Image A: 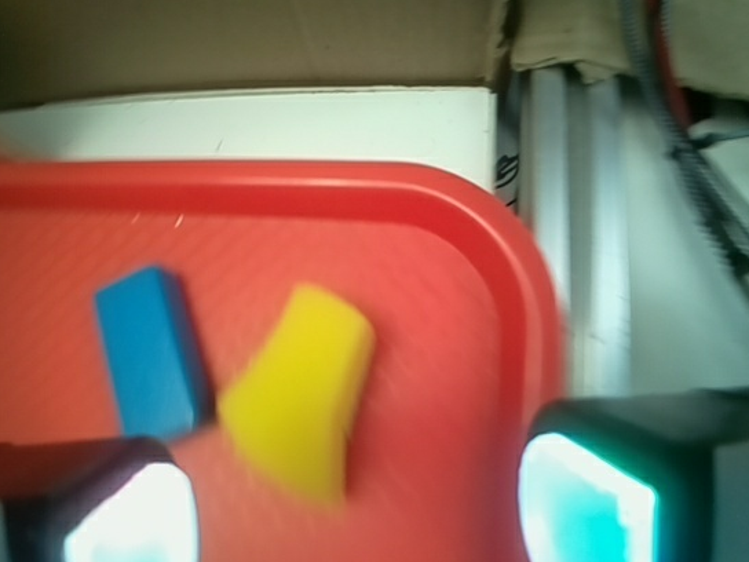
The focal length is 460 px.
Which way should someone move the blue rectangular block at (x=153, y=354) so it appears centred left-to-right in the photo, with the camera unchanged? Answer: right
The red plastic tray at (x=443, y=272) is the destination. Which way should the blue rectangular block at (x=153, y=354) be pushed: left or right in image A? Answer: right
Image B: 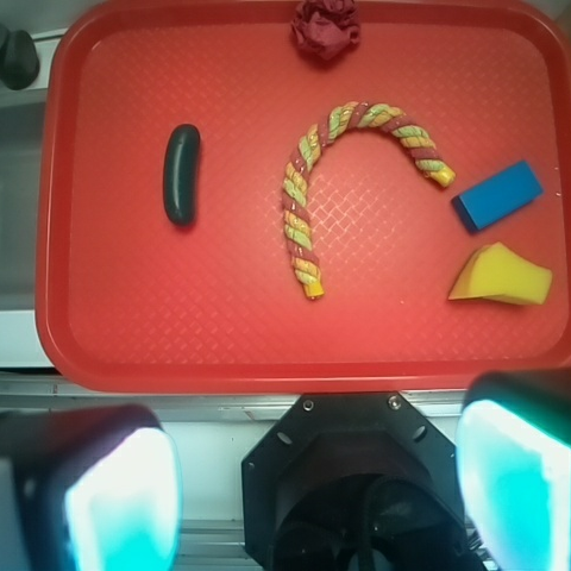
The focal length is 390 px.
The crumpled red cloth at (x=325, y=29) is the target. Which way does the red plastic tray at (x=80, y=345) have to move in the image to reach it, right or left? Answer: right
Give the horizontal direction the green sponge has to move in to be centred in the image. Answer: left
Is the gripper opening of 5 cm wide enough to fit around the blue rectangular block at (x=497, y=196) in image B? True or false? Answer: true
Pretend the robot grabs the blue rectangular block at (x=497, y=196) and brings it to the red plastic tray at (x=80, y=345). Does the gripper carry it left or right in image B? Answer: left
